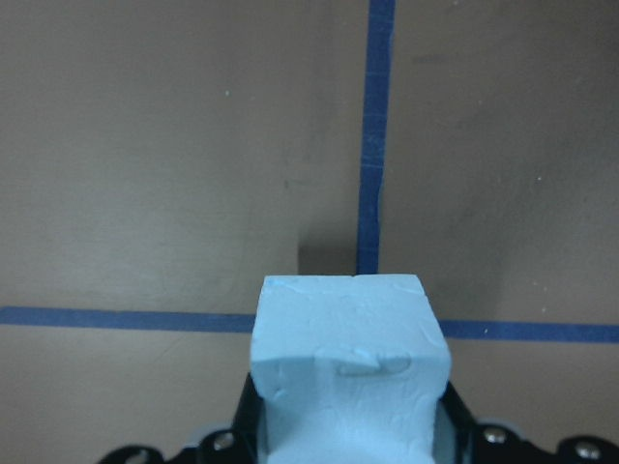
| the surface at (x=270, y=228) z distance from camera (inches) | 7.9 |
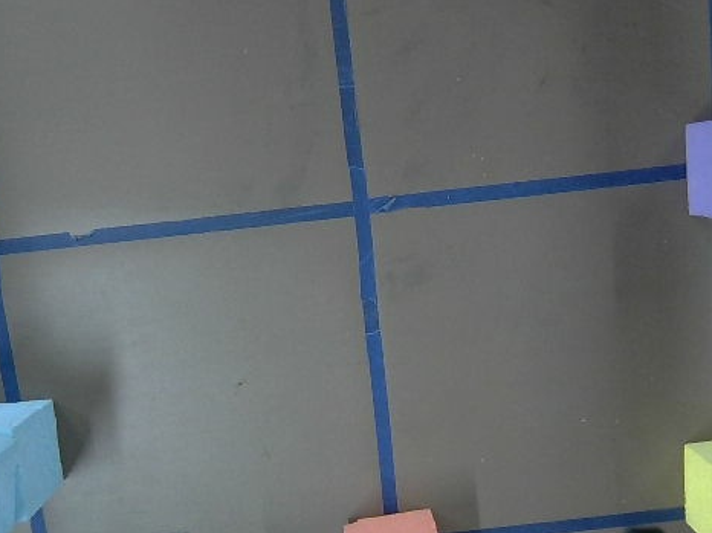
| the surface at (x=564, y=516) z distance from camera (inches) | 19.5 |
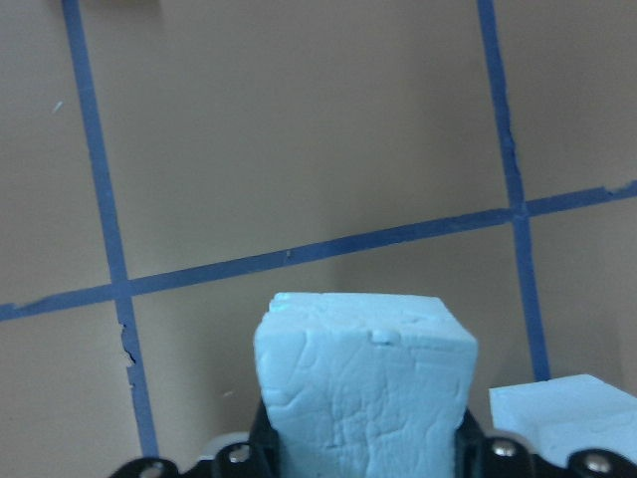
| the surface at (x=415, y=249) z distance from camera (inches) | 10.9 |
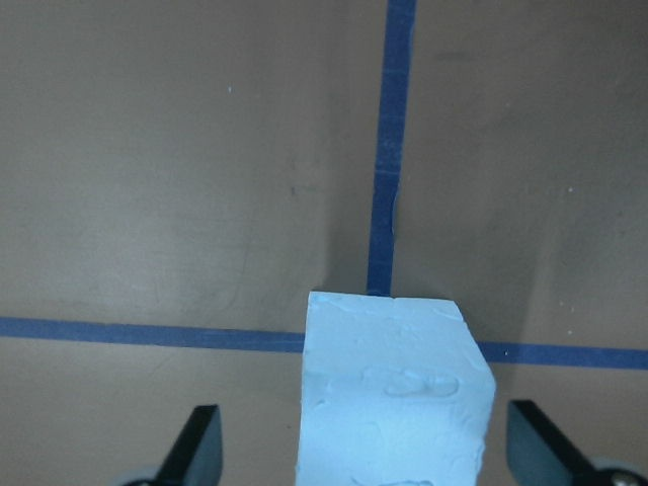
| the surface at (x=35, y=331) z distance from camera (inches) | 8.2 |
